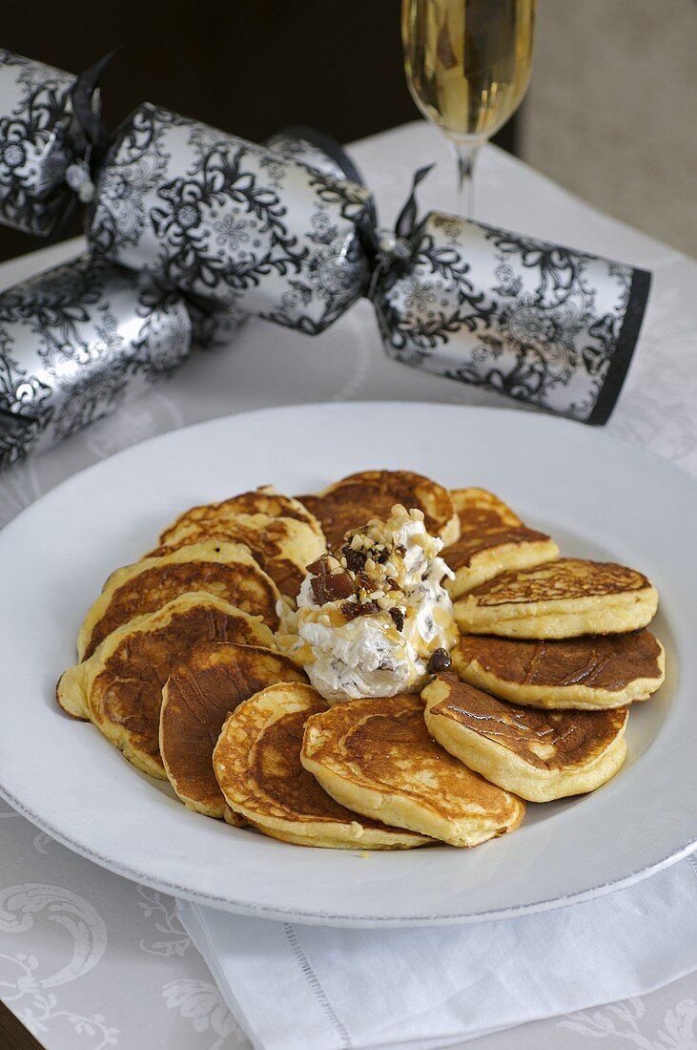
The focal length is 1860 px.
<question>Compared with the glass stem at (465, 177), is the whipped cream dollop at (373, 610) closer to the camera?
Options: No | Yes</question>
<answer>Yes</answer>
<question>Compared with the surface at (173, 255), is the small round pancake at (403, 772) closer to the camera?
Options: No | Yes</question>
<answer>Yes</answer>
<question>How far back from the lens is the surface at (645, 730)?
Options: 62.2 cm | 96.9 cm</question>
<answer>62.2 cm</answer>
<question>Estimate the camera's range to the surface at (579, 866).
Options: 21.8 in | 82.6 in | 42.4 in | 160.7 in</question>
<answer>21.8 in</answer>
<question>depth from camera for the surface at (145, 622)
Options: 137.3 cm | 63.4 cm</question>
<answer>63.4 cm</answer>
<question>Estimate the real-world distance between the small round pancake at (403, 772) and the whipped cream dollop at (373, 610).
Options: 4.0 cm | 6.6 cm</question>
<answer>6.6 cm</answer>
